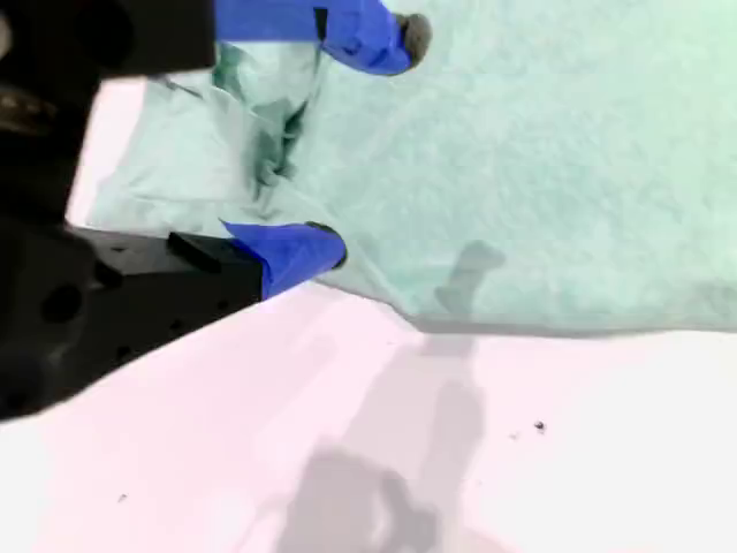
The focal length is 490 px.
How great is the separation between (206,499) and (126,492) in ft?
0.159

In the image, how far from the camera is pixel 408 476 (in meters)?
0.144

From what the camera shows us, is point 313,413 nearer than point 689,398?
No

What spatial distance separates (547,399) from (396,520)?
0.192 feet

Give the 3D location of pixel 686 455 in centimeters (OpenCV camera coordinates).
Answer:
(6.3, 4.5, 10.9)

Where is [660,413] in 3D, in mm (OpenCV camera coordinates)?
(60, 36, 114)

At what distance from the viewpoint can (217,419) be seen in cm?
19.1

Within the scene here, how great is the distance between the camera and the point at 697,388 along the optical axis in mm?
110

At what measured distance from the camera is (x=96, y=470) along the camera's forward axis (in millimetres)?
221

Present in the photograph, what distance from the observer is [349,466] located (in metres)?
0.155

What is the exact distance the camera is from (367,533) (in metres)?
0.146

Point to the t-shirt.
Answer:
(553,173)

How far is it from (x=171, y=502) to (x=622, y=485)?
16.2 cm

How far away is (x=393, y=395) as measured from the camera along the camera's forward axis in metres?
0.153

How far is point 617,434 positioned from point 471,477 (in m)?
0.040

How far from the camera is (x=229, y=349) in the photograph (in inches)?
7.80

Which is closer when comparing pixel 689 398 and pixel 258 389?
pixel 689 398
